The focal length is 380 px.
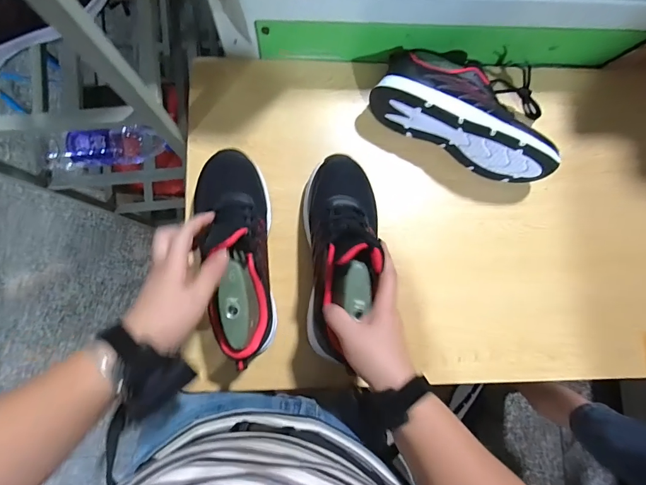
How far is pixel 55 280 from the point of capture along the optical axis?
1.229 metres

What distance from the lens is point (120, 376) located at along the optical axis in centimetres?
32.0

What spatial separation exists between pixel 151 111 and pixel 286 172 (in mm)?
187

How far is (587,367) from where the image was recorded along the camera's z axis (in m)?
0.563

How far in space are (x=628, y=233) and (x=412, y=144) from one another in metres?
0.374

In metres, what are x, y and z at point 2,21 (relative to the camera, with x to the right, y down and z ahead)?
(-0.341, -0.235, 0.402)

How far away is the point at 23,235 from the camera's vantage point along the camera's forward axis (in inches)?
48.16

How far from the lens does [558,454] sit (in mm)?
1270

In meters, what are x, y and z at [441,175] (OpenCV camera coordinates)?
(0.179, -0.101, 0.567)

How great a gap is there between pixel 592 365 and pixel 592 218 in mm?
223

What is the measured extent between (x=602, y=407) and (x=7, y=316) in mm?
1675

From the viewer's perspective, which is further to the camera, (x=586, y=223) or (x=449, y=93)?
(x=586, y=223)

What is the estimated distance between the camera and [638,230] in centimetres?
59.4

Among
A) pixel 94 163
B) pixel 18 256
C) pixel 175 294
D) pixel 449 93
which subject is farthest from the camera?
pixel 18 256

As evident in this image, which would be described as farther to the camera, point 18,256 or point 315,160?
point 18,256

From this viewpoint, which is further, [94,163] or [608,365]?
[94,163]

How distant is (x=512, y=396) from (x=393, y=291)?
116.7 cm

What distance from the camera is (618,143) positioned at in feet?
1.932

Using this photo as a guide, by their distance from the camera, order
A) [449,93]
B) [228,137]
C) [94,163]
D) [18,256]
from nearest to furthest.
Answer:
[449,93]
[228,137]
[94,163]
[18,256]

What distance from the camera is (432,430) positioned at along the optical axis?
0.352 meters

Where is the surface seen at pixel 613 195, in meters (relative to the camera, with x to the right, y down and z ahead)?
(0.463, -0.075, 0.597)

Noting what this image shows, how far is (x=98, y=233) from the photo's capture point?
1251 mm

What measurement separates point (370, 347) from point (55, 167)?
2.016 feet
